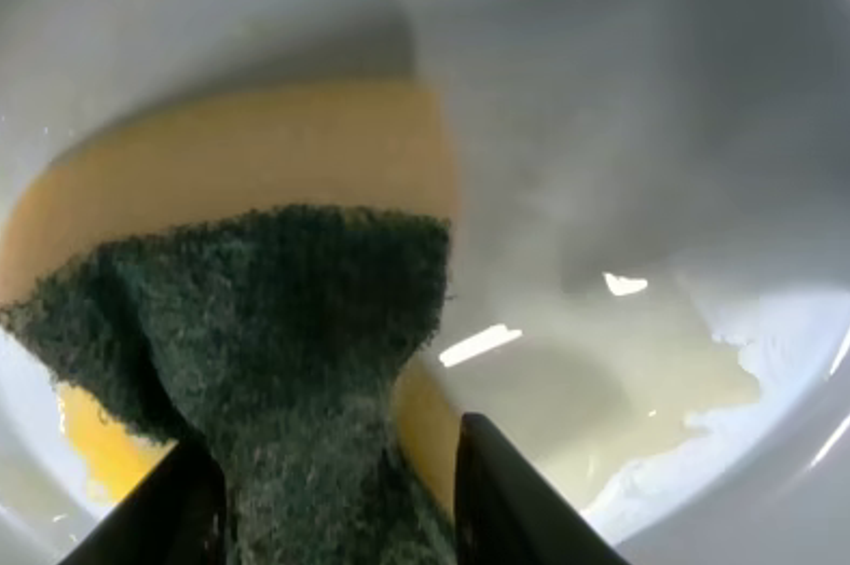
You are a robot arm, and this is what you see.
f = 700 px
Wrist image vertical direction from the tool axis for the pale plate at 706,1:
up
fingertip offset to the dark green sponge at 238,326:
left 1 cm; up 2 cm; back 0 cm
